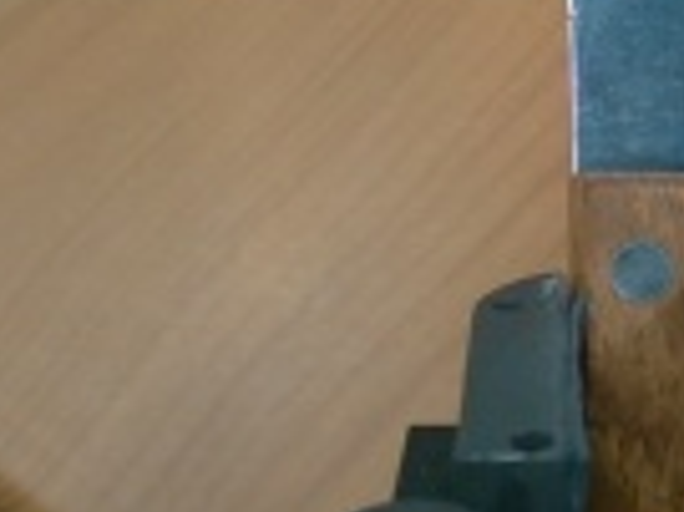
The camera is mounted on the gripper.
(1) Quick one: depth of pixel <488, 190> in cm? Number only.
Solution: 19.6
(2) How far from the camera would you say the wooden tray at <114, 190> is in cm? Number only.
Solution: 19.4
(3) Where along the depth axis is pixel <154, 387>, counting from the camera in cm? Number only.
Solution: 17.7
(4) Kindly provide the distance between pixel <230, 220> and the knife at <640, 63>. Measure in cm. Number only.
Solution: 10.7
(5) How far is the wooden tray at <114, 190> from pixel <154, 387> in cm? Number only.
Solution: 3.7
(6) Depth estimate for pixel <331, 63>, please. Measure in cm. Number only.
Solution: 20.9
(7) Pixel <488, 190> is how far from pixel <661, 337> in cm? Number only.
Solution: 10.9
